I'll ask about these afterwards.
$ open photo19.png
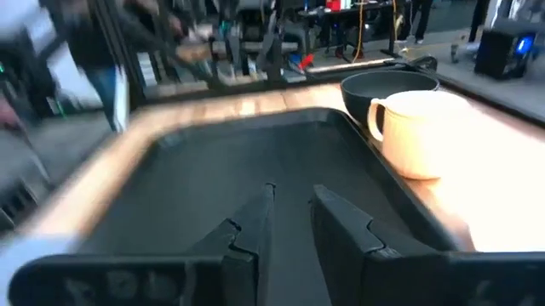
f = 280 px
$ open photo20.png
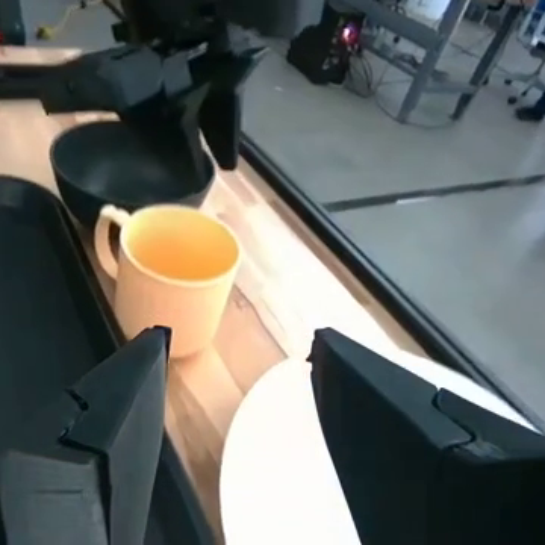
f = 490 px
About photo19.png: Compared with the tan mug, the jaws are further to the left in the image.
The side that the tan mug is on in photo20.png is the left.
